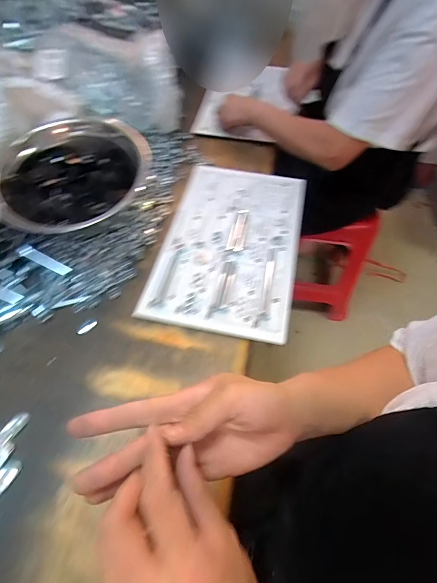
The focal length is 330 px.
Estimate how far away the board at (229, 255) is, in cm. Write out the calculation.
Opposite edges: (240, 170), (209, 332)
Real size ~ 30.9 cm
Size in the image = sqrt((240 - 209)**2 + (332 - 170)**2) = 165 px
Distance = focal length * real size / size in the image = 330 * 30.9 / 165 = 61.8 cm
